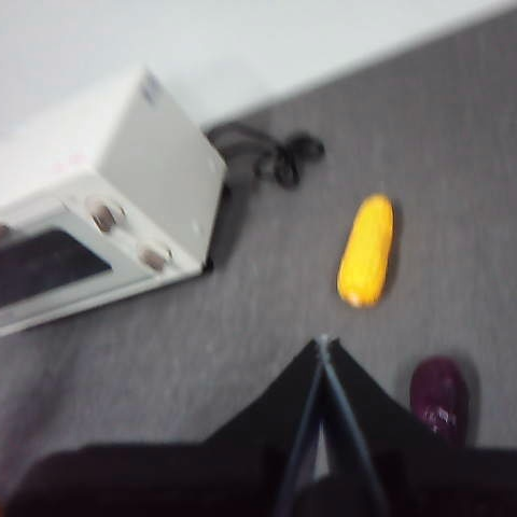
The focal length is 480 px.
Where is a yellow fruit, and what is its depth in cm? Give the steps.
Location: (365, 257)
Endpoints: (347, 245), (388, 254)
Size in pixels = sqrt((388 - 347)^2 + (254 - 245)^2) = 42 px
Actual size: about 4.2 cm
Depth = focal length * actual size / size in pixels = 480 * 4.2 / 42 = 48.0 cm
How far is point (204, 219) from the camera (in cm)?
61.1
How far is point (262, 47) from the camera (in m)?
0.764
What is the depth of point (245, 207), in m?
0.672
